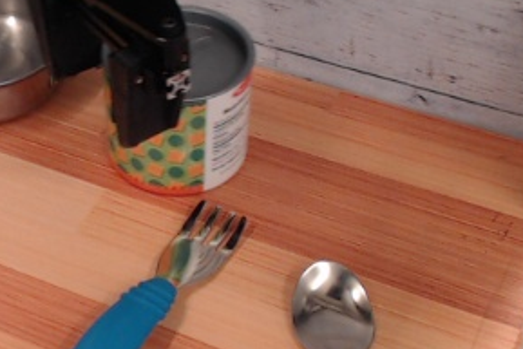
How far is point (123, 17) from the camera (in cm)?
39.7
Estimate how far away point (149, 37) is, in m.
0.40
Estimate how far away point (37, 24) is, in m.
0.46
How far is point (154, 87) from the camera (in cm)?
41.3
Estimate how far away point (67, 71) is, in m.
0.48
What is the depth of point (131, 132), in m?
0.43
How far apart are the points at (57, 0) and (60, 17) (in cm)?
0.8
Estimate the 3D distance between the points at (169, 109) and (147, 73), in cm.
3.6
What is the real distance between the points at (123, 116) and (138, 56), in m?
0.03
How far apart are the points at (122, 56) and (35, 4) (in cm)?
6.6
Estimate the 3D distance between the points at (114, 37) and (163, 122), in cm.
4.2
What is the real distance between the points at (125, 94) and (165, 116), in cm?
3.3
